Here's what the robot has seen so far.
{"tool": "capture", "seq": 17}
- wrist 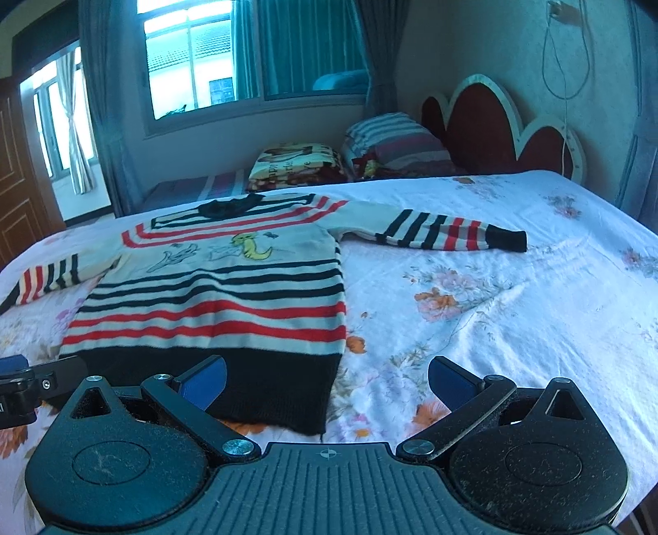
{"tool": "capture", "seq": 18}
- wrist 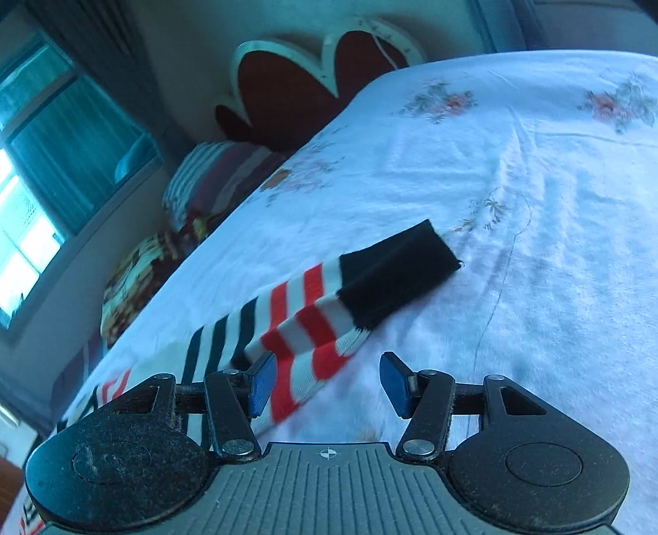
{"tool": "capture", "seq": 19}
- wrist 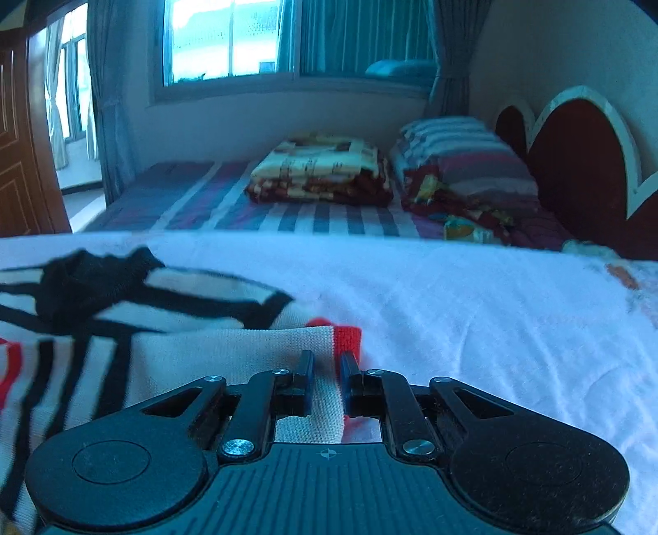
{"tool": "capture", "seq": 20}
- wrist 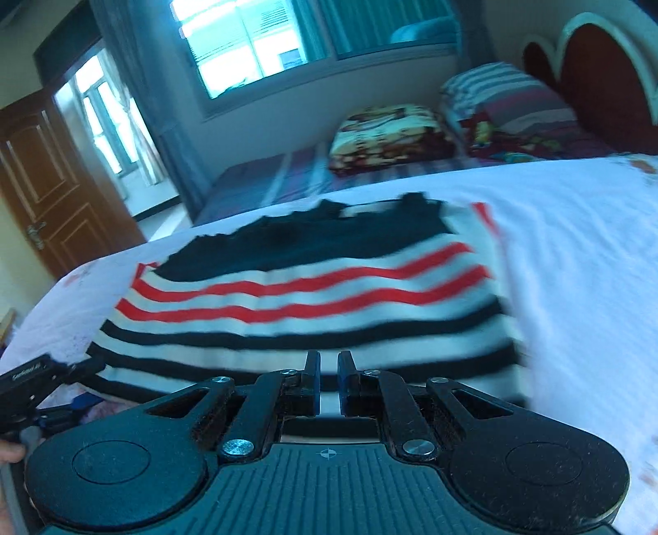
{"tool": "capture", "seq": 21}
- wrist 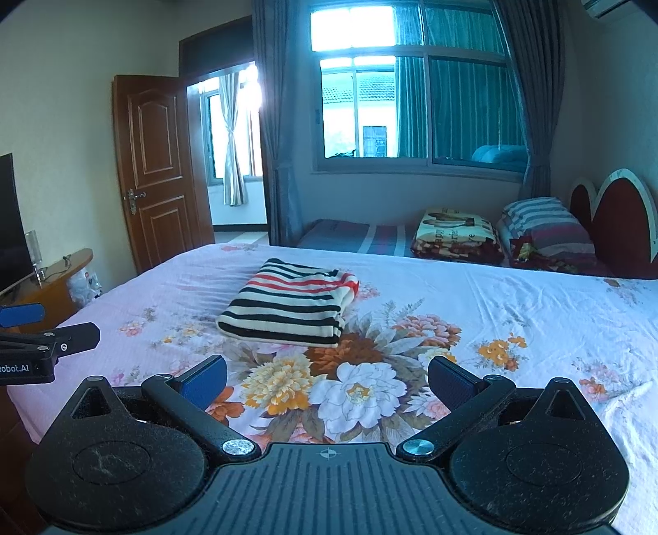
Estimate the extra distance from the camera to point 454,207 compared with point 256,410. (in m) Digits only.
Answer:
1.69
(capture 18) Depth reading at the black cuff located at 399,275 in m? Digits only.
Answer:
0.19
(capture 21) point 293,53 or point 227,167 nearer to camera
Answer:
point 293,53
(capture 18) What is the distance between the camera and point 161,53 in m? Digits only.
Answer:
1.22
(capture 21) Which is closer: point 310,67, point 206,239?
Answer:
point 310,67
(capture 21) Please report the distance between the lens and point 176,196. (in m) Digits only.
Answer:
2.20
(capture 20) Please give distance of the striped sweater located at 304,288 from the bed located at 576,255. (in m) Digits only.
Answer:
0.28
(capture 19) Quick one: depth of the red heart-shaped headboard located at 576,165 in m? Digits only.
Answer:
0.84
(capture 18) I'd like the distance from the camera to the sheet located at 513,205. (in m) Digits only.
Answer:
0.19
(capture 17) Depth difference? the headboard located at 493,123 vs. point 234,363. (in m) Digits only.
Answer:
0.94
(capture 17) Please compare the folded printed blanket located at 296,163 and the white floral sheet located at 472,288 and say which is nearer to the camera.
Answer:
white floral sheet
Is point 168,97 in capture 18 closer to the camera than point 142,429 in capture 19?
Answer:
No
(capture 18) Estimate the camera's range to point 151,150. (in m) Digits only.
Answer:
1.52
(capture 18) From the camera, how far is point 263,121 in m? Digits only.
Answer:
1.35
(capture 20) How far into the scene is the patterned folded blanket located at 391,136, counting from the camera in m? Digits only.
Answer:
1.06
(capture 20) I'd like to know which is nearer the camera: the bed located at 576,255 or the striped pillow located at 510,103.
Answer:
bed
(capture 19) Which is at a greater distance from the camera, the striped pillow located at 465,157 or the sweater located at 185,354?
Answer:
striped pillow
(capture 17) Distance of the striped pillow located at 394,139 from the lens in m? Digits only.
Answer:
1.46
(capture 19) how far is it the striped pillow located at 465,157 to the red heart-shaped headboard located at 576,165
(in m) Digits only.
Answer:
0.49
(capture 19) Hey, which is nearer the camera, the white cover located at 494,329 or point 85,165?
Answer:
white cover located at 494,329
